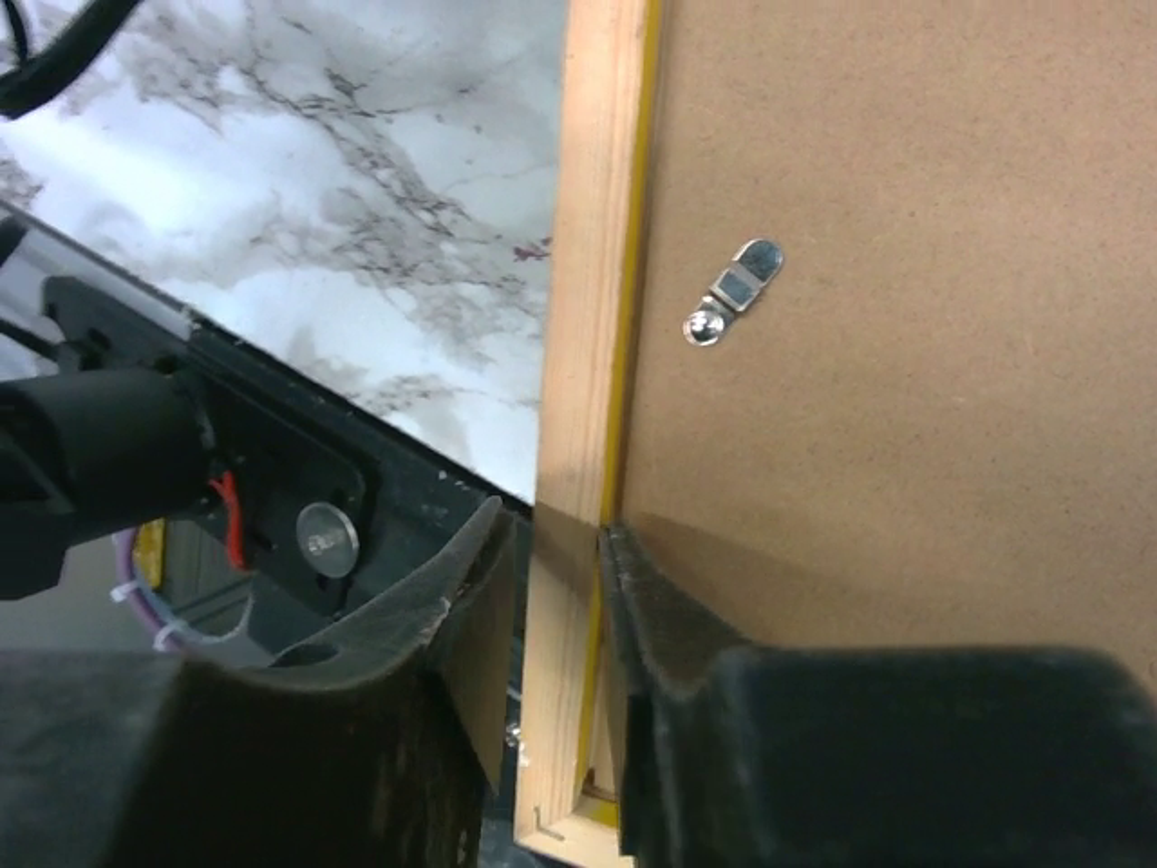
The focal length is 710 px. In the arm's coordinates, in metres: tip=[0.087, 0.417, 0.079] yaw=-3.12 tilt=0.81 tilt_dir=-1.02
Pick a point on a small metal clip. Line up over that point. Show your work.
Small metal clip: pixel (756, 263)
Spot straight below the gripper: (575, 521)
Offset right in the image ~ 0.034 m
Offset up in the image ~ 0.055 m
Image right, in the arm's axes = (cos(yaw), sin(yaw)) = (cos(-3.12), sin(-3.12)) = (-1.000, -0.022)
Image up, in the arm's axes = (-sin(yaw), cos(yaw)) = (0.022, -1.000)
Move = offset right * image right + offset up * image up = 0.034 * (-1.000, -0.022) + 0.055 * (0.022, -1.000) = (-0.033, -0.056) m
Goal = tip + move = (0.087, 0.417) + (-0.033, -0.056) = (0.054, 0.361) m
Length of the move = sqrt((-0.033)**2 + (-0.056)**2) = 0.065 m
Lined up to begin with (within 0.02 m)? 0.065 >= 0.02, so no
